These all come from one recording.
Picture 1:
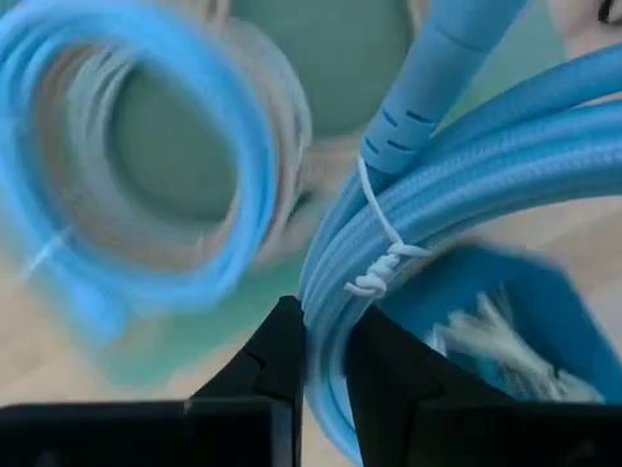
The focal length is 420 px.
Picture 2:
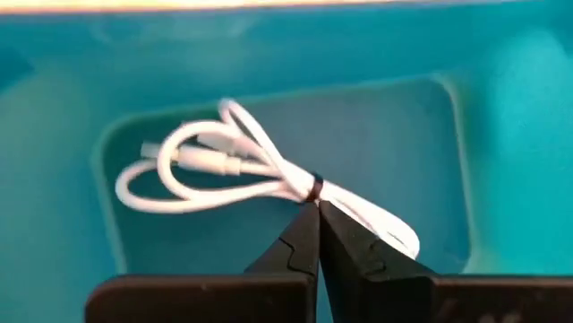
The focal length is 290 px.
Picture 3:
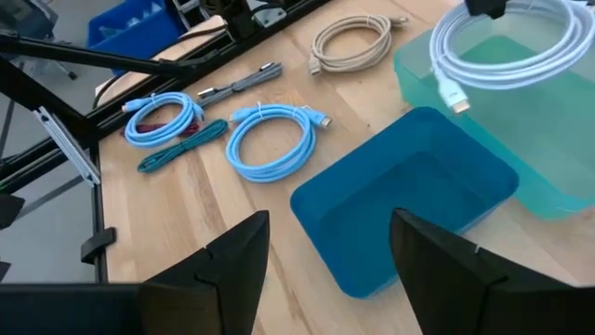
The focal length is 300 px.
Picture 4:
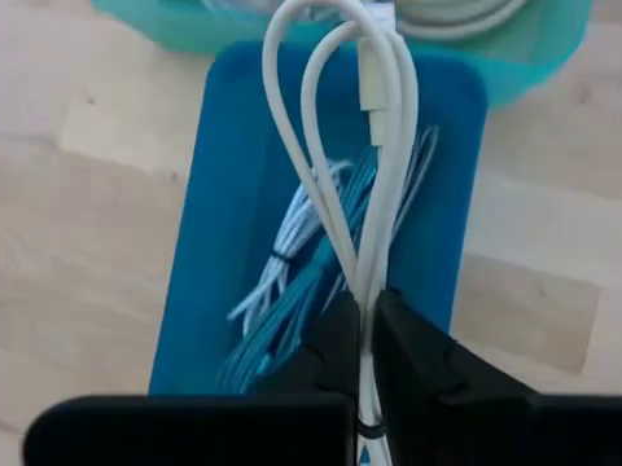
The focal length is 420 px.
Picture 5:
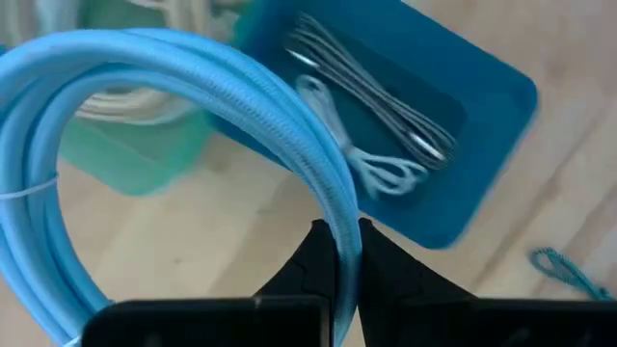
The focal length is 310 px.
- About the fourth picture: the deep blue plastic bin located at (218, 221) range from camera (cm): 22.3
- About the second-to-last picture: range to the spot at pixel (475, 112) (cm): 18.4
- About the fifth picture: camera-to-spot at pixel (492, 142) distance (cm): 23.2
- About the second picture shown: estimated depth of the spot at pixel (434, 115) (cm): 14.1
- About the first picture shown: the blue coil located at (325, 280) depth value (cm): 8.8
